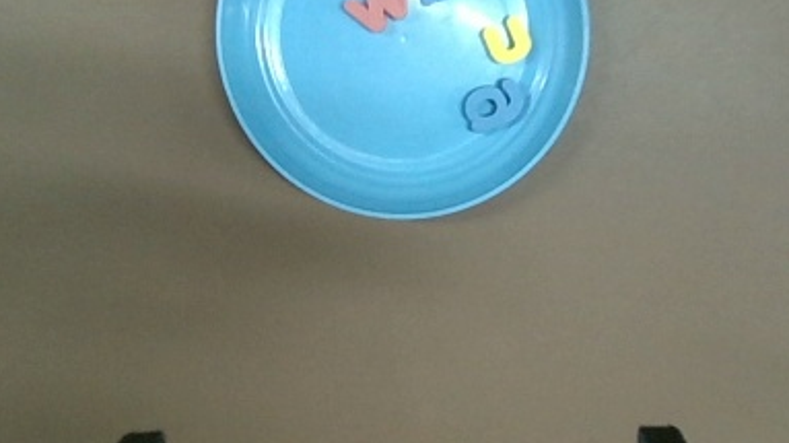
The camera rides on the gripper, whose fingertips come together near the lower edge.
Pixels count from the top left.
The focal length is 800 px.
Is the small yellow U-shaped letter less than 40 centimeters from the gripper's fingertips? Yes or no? Yes.
